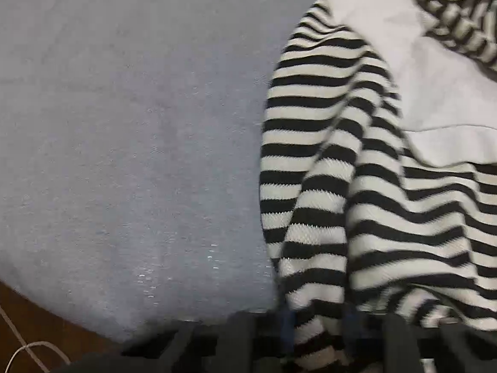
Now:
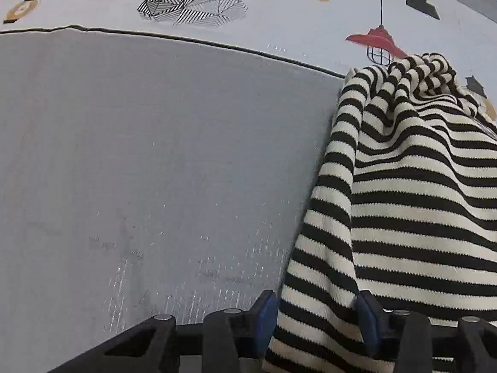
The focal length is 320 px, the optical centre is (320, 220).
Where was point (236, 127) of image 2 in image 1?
[276, 12]
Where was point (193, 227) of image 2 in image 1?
[229, 84]
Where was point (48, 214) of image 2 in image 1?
[83, 81]
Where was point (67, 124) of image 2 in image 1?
[111, 13]
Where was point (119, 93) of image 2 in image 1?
out of view
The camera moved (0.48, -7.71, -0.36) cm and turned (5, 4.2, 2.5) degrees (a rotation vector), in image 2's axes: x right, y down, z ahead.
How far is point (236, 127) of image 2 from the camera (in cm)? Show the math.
Match in image 1: (276, 12)
Lens distortion: too large to triangulate
Depth by eye: about 23.5 cm
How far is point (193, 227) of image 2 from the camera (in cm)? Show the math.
Match in image 1: (229, 84)
Lens distortion: too large to triangulate
Depth by eye: about 20.4 cm
